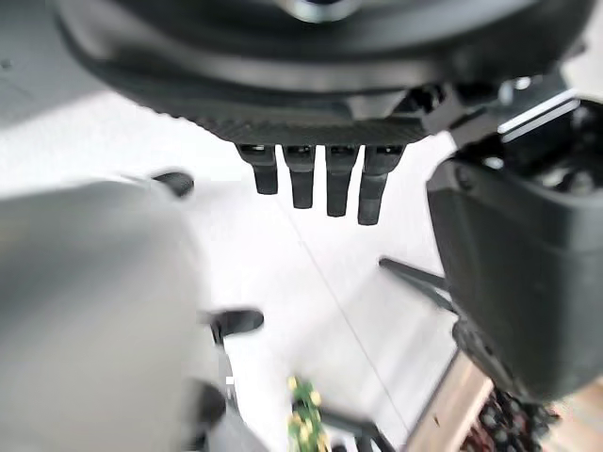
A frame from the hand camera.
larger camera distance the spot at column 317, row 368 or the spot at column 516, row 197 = The spot at column 317, row 368
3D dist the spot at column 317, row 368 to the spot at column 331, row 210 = 60.3 cm
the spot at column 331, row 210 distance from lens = 18.2 cm
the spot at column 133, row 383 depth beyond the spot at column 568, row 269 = 10.8 cm
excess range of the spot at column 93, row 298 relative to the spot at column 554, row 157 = 12.6 cm
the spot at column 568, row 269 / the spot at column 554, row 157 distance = 1.9 cm
